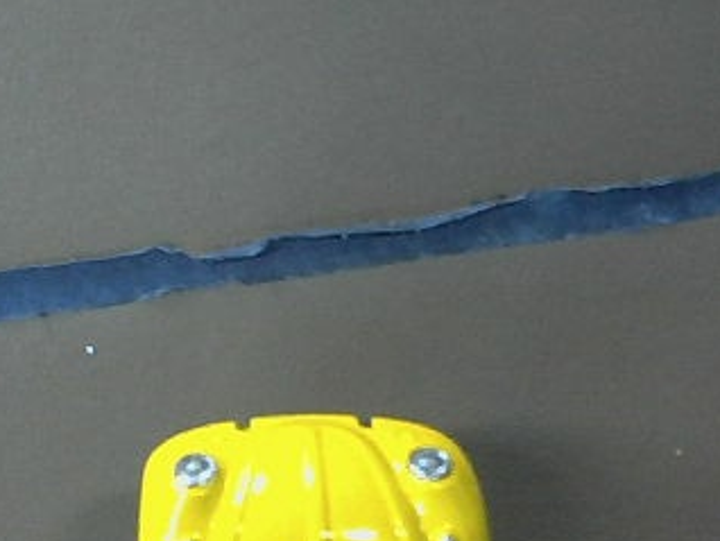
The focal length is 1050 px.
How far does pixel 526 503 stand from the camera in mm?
202

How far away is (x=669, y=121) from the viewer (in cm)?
20.0

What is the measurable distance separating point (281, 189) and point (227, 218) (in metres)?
0.011

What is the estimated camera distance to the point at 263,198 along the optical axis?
0.630 ft

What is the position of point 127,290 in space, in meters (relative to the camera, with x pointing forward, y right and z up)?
(0.190, -0.042, -0.004)

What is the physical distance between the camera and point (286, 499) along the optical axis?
0.139 m

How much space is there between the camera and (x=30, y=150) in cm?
18.6

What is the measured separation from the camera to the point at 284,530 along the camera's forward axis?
137 mm

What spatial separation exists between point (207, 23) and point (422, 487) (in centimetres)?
9.3

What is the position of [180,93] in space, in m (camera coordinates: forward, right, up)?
(0.189, -0.033, 0.032)

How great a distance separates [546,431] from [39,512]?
95 millimetres

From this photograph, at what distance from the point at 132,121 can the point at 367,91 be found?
0.043 metres

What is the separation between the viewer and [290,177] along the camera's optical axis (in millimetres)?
192

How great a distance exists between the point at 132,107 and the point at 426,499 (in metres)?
0.090

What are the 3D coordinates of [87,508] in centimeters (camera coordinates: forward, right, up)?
(19.1, -5.0, -4.4)

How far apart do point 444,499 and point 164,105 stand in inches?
3.47

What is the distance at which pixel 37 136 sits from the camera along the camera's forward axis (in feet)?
0.610

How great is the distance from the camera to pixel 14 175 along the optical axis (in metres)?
0.186
